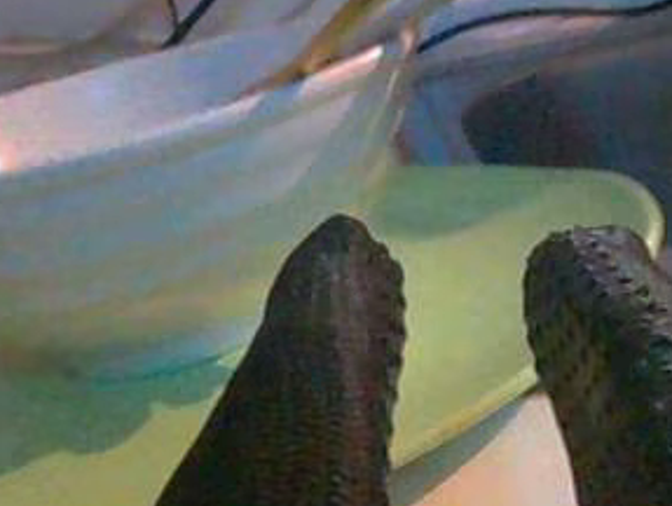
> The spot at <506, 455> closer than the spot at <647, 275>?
no
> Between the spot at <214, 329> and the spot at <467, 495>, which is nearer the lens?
the spot at <467, 495>
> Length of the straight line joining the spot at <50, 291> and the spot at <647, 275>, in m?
0.146 m
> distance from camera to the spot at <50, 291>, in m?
0.203 m
